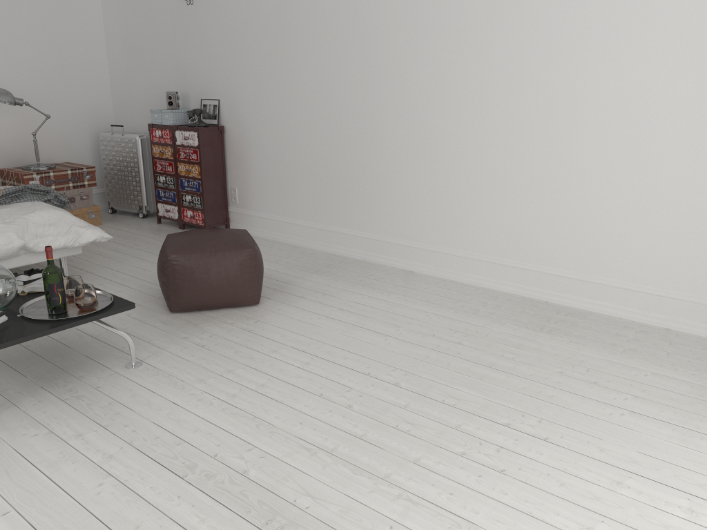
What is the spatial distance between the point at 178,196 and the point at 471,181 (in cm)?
284

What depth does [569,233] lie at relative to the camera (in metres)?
3.62

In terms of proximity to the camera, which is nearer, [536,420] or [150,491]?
[150,491]

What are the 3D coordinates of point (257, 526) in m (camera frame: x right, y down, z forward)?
(-0.29, 0.80, 1.87)

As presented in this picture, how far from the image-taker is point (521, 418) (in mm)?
2468

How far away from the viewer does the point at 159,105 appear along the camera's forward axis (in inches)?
232

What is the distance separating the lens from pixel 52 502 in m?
1.97

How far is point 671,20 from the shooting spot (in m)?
3.05

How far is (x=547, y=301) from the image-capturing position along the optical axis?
377cm

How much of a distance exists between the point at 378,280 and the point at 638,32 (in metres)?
2.11

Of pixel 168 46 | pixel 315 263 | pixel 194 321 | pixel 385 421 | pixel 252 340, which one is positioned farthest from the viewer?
pixel 168 46

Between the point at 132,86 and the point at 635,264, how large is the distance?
498cm

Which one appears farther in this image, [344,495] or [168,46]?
[168,46]

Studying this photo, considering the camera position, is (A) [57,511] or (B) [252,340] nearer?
(A) [57,511]

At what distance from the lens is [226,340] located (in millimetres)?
3212

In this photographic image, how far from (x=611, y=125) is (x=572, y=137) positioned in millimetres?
222

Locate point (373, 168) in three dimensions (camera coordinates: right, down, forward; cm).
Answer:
(15, -70, 443)

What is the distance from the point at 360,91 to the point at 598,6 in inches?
65.9

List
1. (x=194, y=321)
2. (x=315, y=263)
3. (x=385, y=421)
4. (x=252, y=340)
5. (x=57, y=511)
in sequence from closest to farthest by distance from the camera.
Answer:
1. (x=57, y=511)
2. (x=385, y=421)
3. (x=252, y=340)
4. (x=194, y=321)
5. (x=315, y=263)

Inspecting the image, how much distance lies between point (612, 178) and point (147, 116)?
4499mm

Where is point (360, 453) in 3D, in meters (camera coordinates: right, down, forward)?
(0.03, 0.69, 2.23)

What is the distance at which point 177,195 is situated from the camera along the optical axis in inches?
219

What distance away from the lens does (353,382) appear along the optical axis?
2761mm
